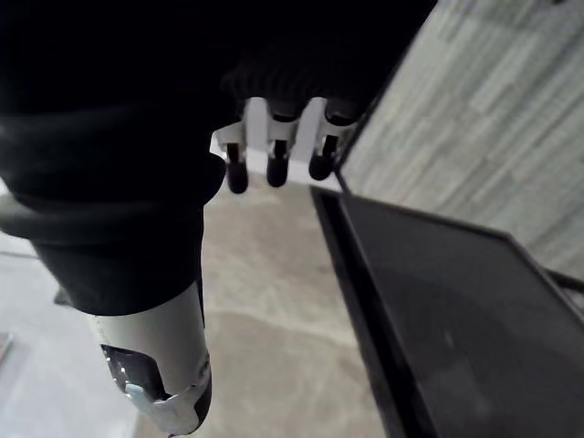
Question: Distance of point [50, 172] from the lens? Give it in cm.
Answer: Close to 4.2 cm.

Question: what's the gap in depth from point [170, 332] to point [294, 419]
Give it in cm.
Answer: Point [294, 419] sits 10.0 cm further back.

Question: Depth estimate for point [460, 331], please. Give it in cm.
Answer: Around 26.1 cm.

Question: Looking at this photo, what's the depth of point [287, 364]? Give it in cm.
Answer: 19.0 cm or so.

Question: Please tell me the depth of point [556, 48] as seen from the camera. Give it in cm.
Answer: Looks like 60.9 cm.

